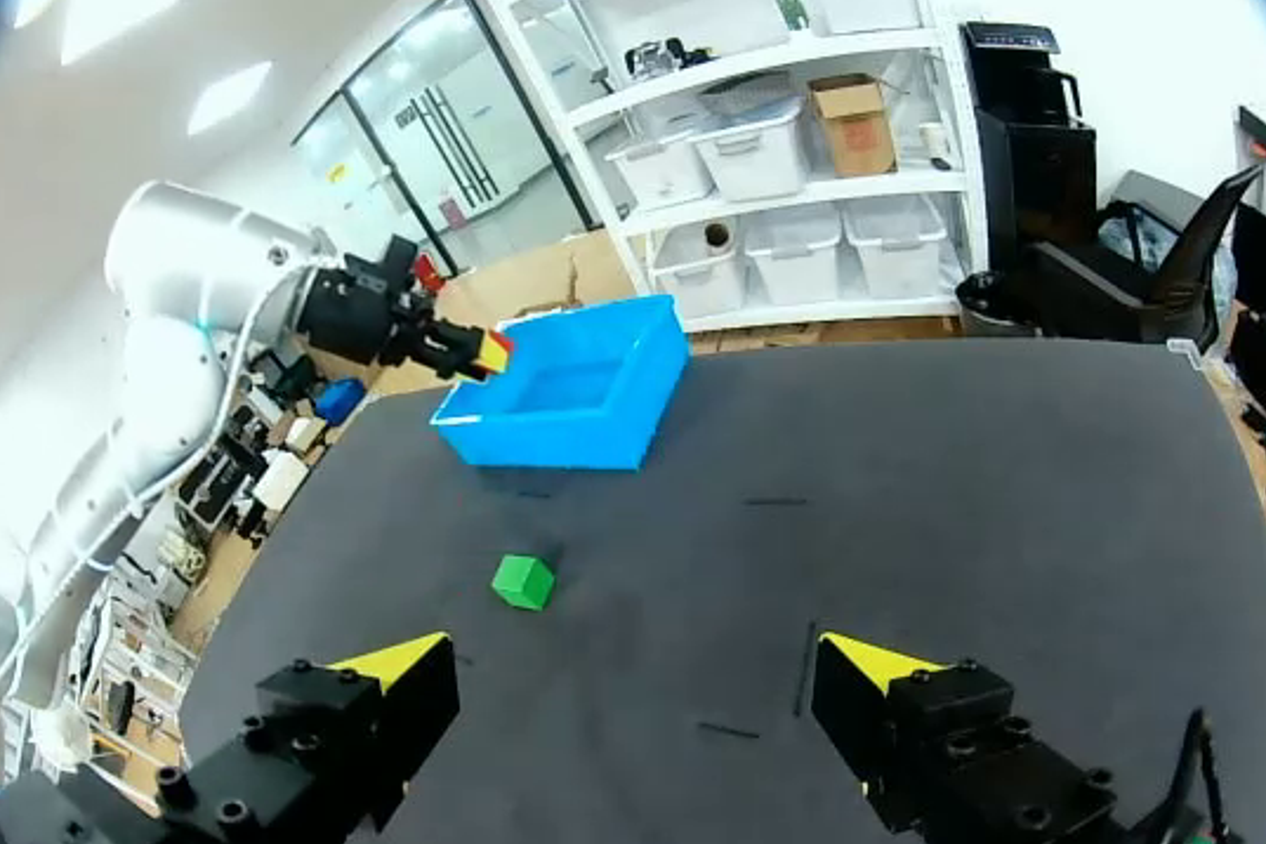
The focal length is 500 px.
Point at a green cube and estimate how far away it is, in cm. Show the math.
Location: (524, 578)
Edge pixels: (498, 568), (551, 595)
Span in the image = sqrt((551 - 498)^2 + (595 - 568)^2) = 59 px
True span: about 4.4 cm
Depth = focal length * true span / span in the image = 500 * 4.4 / 59 = 37.3 cm
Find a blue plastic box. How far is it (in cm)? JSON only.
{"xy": [581, 394], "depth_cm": 52.9}
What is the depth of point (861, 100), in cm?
91.0
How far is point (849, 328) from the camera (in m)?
1.510
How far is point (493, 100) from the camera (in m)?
2.744
